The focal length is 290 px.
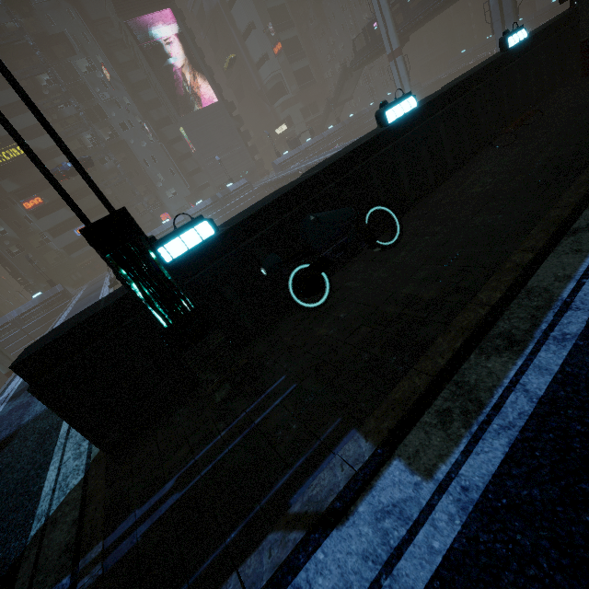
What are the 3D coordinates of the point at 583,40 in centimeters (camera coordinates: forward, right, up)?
(957, 938, 824)

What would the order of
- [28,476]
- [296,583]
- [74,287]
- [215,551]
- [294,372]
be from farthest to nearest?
1. [74,287]
2. [28,476]
3. [294,372]
4. [215,551]
5. [296,583]

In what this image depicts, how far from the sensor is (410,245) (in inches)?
232

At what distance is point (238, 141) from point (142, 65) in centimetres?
1859

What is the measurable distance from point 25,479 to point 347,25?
93021mm

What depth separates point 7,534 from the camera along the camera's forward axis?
170 inches

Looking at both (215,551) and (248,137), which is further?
(248,137)

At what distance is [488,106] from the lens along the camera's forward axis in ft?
27.8

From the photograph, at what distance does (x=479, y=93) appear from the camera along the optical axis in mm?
8180

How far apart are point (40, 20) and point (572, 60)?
63362 mm

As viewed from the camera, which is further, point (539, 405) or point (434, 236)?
point (434, 236)

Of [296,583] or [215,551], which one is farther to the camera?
[215,551]

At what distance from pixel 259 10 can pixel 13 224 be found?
6359cm

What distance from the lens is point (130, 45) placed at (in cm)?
4747

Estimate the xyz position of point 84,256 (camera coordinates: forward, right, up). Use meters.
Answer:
(48.09, -34.34, 6.24)

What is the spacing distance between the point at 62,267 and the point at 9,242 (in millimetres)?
6803

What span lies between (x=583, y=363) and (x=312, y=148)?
57.5 m

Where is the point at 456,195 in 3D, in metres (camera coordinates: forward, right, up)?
(6.87, 3.79, 2.31)

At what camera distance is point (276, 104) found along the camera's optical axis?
71812mm

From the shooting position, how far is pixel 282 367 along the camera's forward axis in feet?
14.9

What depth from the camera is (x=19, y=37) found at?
130 ft

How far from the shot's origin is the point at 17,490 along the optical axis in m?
5.21

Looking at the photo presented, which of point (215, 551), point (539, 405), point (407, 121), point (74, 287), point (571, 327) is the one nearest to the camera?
point (539, 405)
